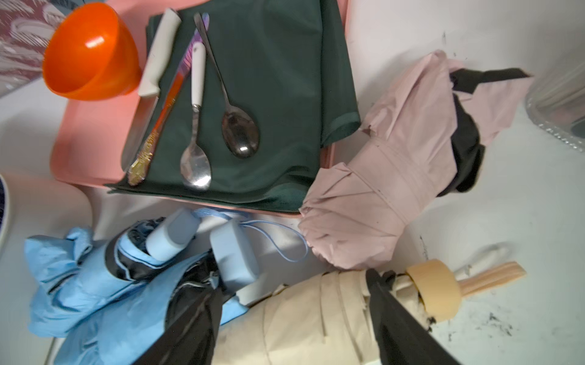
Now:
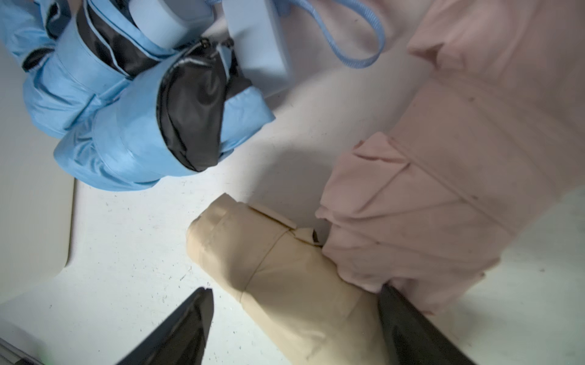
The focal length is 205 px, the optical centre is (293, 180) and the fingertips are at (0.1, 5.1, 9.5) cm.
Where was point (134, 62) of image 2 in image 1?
[142, 272]
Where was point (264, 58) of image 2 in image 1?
[238, 273]
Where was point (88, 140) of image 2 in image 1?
[93, 345]
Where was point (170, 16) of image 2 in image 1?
[172, 245]
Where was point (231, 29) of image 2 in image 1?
[216, 256]
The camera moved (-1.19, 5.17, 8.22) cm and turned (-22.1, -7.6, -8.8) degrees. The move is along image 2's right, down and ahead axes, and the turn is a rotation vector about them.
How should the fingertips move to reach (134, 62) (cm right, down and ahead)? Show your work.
Same point in image 1: (142, 272)
Lens distortion: small, but non-square pixels can throw off triangulation
Depth ≈ 13.2 cm
Right of the camera ≈ -10.3 cm
Down from the camera ≈ -7.1 cm
From the fingertips = (right, down, depth) − fingertips = (-10.3, -7.1, 13.2) − (0.1, 5.1, 9.5) = (-10.4, -12.2, 3.7) cm
Would closing now pinch that exact spot? no
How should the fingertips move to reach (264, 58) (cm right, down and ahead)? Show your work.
Same point in image 1: (238, 273)
Lens distortion: small, but non-square pixels can throw off triangulation
Depth ≈ 9.9 cm
Right of the camera ≈ -1.4 cm
Down from the camera ≈ -5.5 cm
From the fingertips = (right, down, depth) − fingertips = (-1.4, -5.5, 9.9) − (0.1, 5.1, 9.5) = (-1.5, -10.6, 0.4) cm
Would closing now pinch that exact spot? no
